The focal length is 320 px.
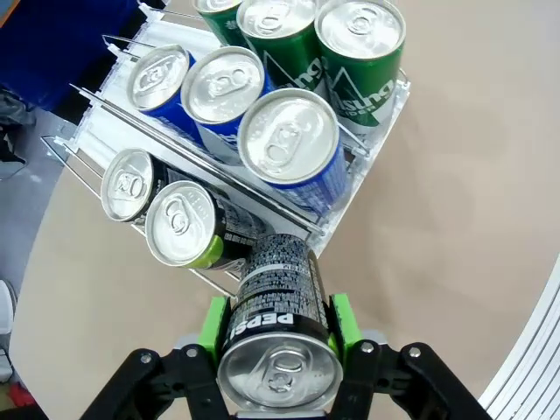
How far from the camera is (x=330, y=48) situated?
15.5 cm

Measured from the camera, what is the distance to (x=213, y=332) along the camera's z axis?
11.7cm

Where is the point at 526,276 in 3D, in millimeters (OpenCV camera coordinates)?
(237, 63, 235)

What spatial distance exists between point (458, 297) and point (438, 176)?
11.5 centimetres

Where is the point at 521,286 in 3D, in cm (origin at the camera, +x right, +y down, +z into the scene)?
(23.0, 7.2, 23.5)

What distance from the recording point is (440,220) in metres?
0.264

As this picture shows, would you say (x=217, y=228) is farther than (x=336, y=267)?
No

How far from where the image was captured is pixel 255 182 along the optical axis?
301 millimetres

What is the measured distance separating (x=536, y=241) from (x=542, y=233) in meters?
0.011

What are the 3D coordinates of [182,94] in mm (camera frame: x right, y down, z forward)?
(-59, -69, 171)

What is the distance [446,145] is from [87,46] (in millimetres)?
557

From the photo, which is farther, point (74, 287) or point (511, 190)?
point (74, 287)

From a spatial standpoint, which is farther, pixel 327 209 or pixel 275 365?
pixel 327 209

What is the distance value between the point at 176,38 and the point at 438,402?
444mm

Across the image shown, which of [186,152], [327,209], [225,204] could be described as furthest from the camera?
[186,152]

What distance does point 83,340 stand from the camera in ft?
1.125

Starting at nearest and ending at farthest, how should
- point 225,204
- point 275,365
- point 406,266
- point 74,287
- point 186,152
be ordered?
1. point 275,365
2. point 225,204
3. point 406,266
4. point 186,152
5. point 74,287

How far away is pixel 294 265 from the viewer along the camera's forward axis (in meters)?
0.154

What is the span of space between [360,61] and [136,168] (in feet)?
0.512

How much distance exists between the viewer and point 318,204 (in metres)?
0.218

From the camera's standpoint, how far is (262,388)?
10.7 cm

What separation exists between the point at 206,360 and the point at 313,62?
186mm

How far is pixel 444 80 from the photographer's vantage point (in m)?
0.276
